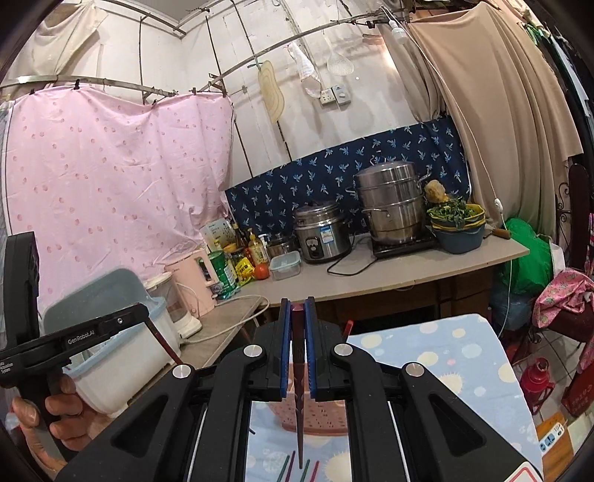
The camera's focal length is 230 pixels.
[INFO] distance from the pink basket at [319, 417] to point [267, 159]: 1.40 m
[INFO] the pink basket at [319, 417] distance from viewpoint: 0.30 m
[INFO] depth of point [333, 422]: 0.30 m
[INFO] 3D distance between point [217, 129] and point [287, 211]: 0.70 m
